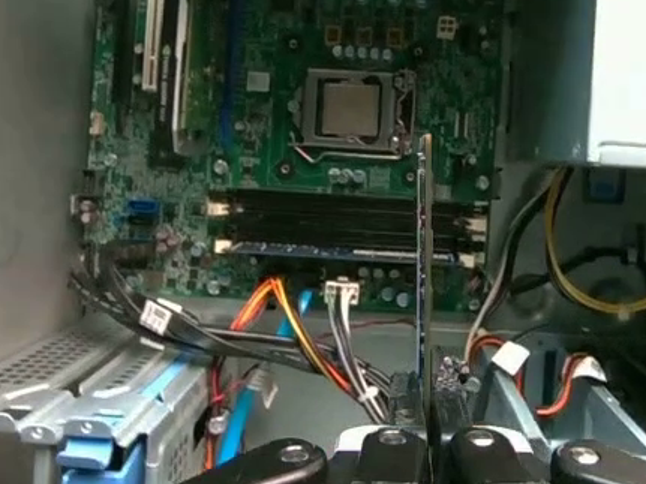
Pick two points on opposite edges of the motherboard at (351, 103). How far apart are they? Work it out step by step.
Actual span ≈ 24.6 cm
Endpoints: (94, 79), (500, 117)
Span in the image = √((500 − 94)² + (117 − 79)²) = 408 px
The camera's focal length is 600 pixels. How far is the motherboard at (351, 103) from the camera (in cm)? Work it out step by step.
Depth = focal length × actual span / span in the image = 600 × 24.6 / 408 = 36.2 cm
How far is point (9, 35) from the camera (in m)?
0.286
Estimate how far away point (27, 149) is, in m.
0.304
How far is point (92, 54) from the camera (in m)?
0.357
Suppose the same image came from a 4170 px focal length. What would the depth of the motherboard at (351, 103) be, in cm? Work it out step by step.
Depth = focal length × actual span / span in the image = 4170 × 24.6 / 408 = 251.4 cm
